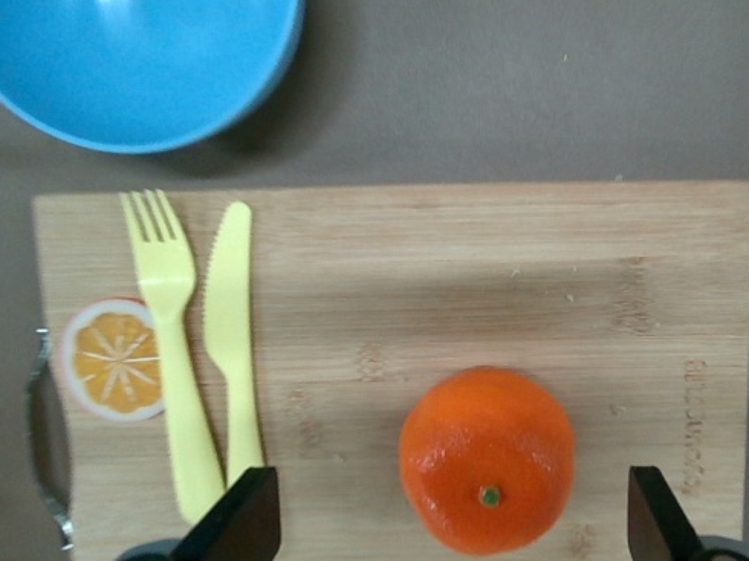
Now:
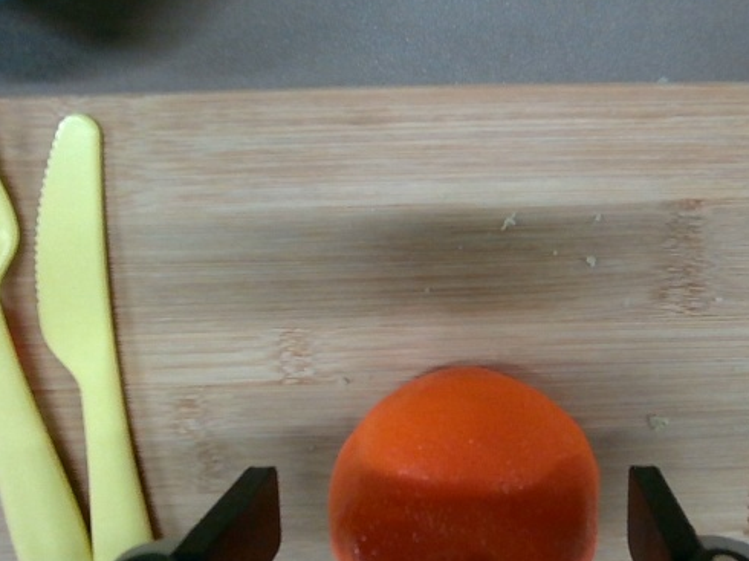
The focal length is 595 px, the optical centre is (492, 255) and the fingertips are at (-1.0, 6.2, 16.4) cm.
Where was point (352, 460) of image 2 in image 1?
[414, 423]
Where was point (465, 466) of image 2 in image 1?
[488, 424]
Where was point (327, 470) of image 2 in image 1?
[390, 441]
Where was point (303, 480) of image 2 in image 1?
[372, 450]
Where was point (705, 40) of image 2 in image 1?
[645, 152]
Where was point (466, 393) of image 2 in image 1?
[488, 382]
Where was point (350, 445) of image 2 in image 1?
[412, 415]
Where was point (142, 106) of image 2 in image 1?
[279, 196]
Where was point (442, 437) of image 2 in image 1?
[473, 407]
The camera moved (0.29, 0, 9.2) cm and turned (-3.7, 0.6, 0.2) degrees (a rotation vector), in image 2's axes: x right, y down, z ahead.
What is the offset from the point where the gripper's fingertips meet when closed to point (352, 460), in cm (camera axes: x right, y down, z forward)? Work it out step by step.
Same point in image 1: (414, 423)
Lens distortion: small
With the camera's turn undone = (414, 423) rotated by (3.7, -0.6, -0.2) degrees = (409, 383)
Shift in y = 383 - 460 = -77 px
Pixels from centre = 383 - 255 = 128 px
Depth = (focal length * move down - pixels from centre * move ahead) / shift = (595 * 0 - 128 * 9.2) / (-77) = (0 - 1177.6) / (-77) = -1177.6 / (-77) = 15.3 cm
Right of the camera = (x - centre x) * depth / focal length = (352 - 492) * 15.3 / 595 = -3.6 cm
Down from the camera = (y - centre y) * depth / focal length = (460 - 255) * 15.3 / 595 = 5.3 cm
Offset = (right, down, depth) - fingertips = (-3.6, 5.3, 15.3) - (-1.0, 6.2, 16.4) = (-2.6, -0.9, -1.1) cm
Is that point where the fingertips would close? maybe
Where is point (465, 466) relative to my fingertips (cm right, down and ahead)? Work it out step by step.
Same point in image 1: (488, 424)
Lens distortion: small
With the camera's turn undone = (488, 424) rotated by (3.7, -0.6, -0.2) degrees = (482, 383)
Shift in y = 383 - 466 = -83 px
Pixels from centre = 383 - 255 = 128 px
Depth = (focal length * move down - pixels from centre * move ahead) / shift = (595 * 0 - 128 * 9.2) / (-83) = (0 - 1177.6) / (-83) = -1177.6 / (-83) = 14.2 cm
Right of the camera = (x - centre x) * depth / focal length = (465 - 492) * 14.2 / 595 = -0.6 cm
Down from the camera = (y - centre y) * depth / focal length = (466 - 255) * 14.2 / 595 = 5.0 cm
Offset = (right, down, depth) - fingertips = (-0.6, 5.0, 14.2) - (-1.0, 6.2, 16.4) = (0.4, -1.2, -2.2) cm
Is that point where the fingertips would close? maybe
